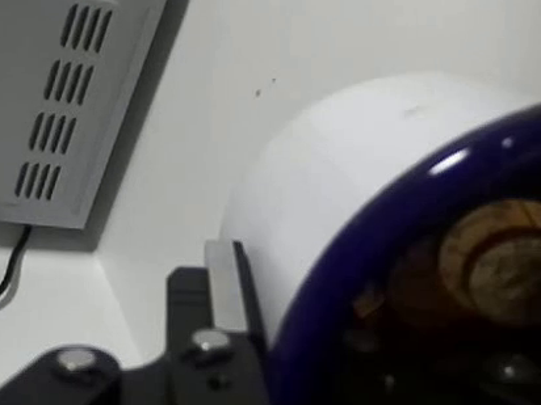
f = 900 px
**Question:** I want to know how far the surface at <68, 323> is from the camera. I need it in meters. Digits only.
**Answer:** 0.754

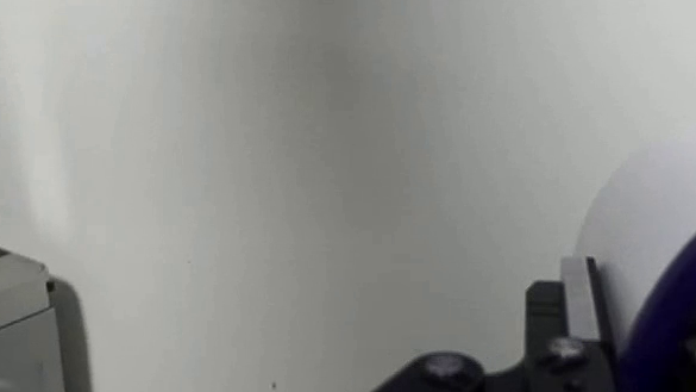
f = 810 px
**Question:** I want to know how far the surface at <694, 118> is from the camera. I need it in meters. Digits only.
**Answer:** 0.289

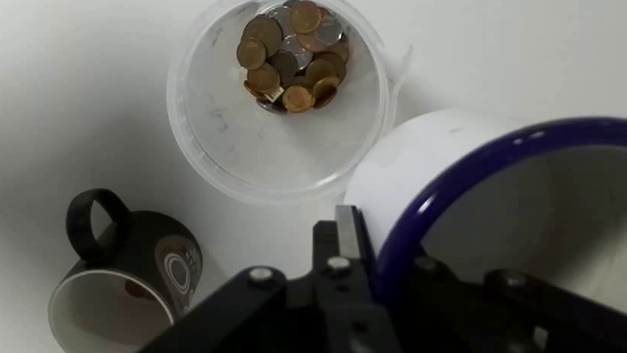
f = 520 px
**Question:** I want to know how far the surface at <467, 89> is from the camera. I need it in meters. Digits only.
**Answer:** 0.366

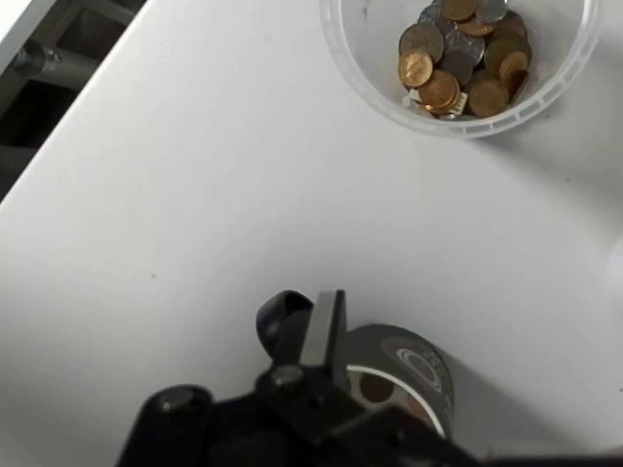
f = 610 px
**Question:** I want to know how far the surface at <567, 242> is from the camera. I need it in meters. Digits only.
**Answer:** 0.334

